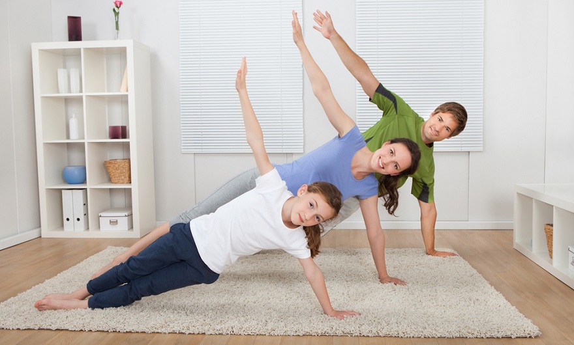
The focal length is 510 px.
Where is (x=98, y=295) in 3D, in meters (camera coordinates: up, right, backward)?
(-0.56, -0.86, -2.34)

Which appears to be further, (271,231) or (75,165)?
(75,165)

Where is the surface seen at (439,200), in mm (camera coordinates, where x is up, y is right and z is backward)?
(-238, 1275, -4281)

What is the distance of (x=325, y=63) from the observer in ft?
13.9

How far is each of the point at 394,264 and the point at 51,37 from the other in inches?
137

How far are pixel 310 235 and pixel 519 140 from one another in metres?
2.78

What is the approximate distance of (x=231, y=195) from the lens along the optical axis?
2736 mm

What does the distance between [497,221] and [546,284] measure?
5.03 feet

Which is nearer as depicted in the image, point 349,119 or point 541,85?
point 349,119

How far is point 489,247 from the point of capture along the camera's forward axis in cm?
366

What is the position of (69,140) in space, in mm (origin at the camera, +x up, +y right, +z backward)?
(252, -1731, -4070)

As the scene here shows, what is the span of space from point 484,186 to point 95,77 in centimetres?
336

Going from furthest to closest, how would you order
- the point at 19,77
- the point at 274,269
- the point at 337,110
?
the point at 19,77
the point at 274,269
the point at 337,110

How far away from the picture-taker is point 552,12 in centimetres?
407

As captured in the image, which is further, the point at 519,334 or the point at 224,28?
the point at 224,28

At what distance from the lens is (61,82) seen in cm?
412

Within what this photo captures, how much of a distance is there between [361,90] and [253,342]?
104 inches

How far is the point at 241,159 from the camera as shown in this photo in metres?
4.39

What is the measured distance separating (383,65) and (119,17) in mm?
2286

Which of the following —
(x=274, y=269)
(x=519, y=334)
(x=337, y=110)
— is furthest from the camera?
(x=274, y=269)

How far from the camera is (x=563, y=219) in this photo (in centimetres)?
290

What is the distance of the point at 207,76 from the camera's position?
434cm

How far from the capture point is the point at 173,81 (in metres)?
4.40
